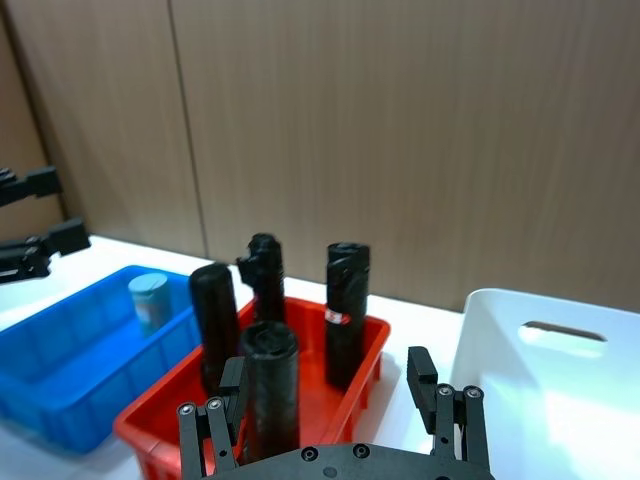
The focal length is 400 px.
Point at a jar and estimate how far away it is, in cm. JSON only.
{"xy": [150, 299], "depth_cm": 50.3}
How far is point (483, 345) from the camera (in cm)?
44.1
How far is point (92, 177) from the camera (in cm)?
81.0
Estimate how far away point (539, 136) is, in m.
0.46
